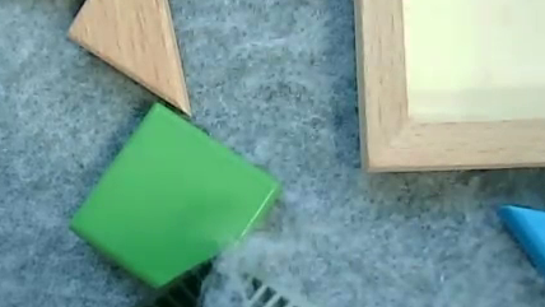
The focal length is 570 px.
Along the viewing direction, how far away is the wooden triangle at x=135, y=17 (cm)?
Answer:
13.4 centimetres
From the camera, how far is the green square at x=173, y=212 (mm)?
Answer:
129 millimetres
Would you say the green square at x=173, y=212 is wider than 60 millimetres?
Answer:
No
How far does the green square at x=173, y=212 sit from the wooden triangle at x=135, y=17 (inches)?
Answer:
1.8 inches
